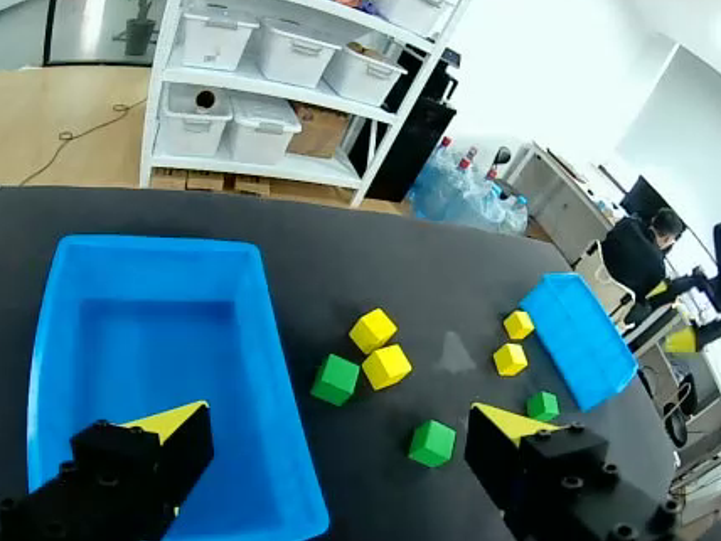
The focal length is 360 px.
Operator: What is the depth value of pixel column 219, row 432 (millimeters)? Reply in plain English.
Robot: Seen from the camera, pixel column 219, row 432 lies at a depth of 234 millimeters.
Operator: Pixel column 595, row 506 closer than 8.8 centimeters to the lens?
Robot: yes
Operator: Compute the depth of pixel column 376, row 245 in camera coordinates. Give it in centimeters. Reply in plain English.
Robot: Seen from the camera, pixel column 376, row 245 lies at a depth of 49.0 centimeters.
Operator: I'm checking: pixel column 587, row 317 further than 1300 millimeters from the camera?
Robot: no
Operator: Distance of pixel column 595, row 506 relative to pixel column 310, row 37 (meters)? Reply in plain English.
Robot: Pixel column 310, row 37 and pixel column 595, row 506 sit about 1.532 meters from each other.
